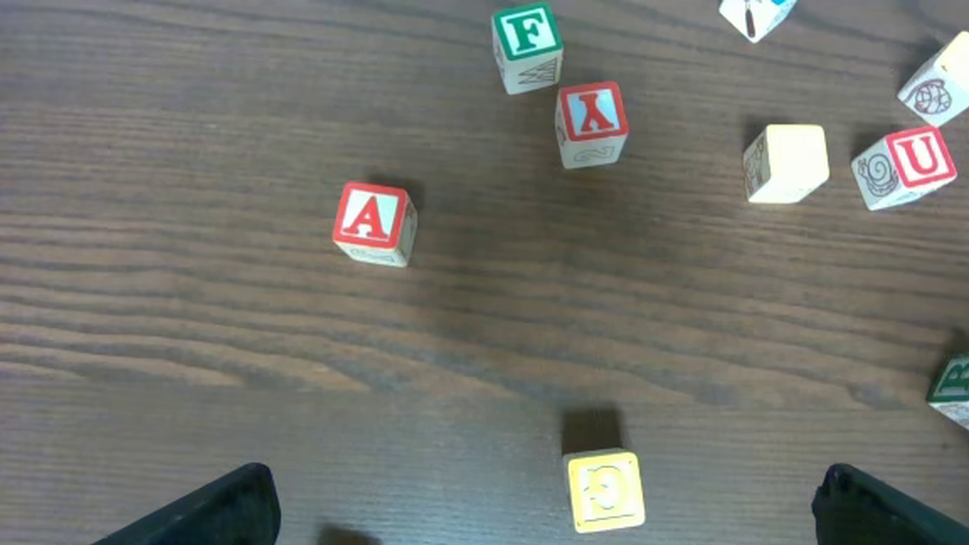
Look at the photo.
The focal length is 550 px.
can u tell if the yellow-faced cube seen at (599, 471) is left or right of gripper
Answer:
Right.
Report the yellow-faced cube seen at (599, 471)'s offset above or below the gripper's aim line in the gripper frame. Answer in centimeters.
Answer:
9 cm down.
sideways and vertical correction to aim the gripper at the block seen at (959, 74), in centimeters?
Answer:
22 cm to the right and 6 cm up.
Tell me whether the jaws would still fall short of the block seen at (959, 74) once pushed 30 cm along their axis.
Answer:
No.
